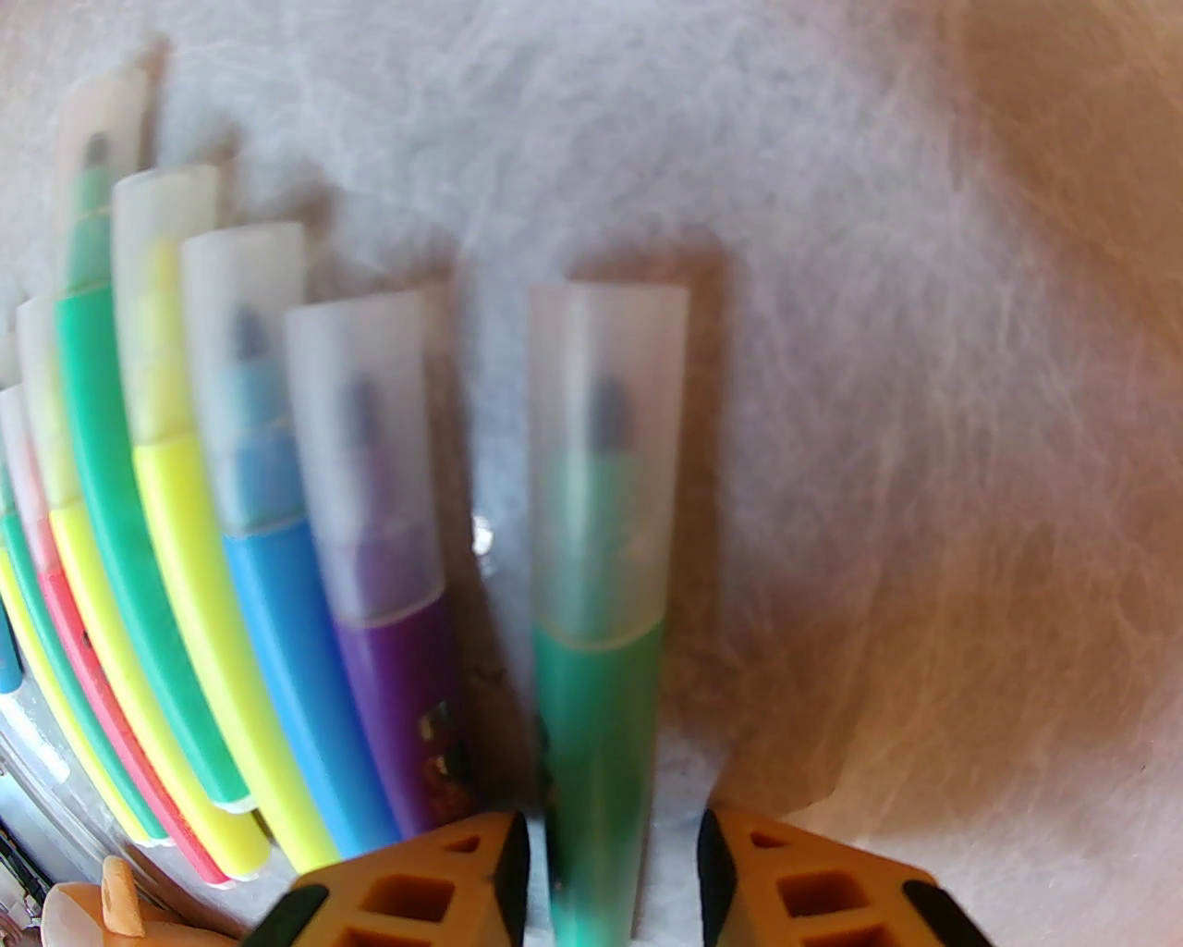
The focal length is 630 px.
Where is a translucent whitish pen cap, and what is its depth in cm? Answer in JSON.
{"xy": [605, 347], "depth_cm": 5.1}
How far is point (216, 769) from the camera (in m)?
0.089
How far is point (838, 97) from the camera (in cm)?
5.1
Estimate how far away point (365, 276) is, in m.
0.067
